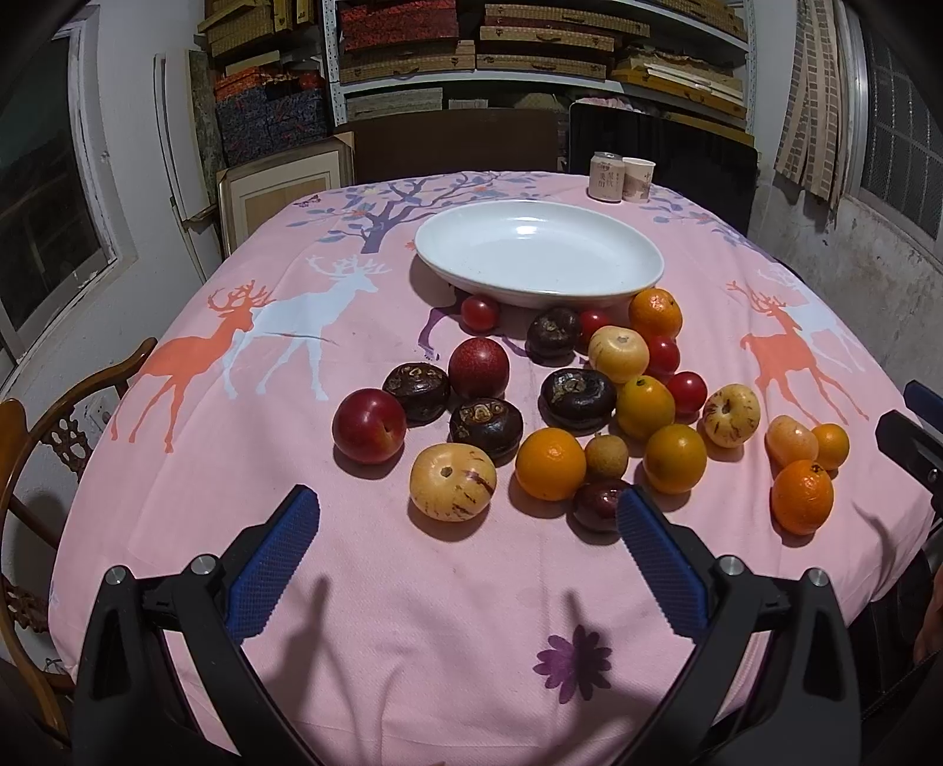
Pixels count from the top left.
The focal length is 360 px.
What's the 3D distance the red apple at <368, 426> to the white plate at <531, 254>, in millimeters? roughly 280 mm
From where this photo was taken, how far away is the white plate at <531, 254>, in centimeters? Approximately 37.0 cm.
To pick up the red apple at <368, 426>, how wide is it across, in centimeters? Around 3.9 cm across.
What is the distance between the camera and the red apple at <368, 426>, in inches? It's roughly 7.1 in from the lens.
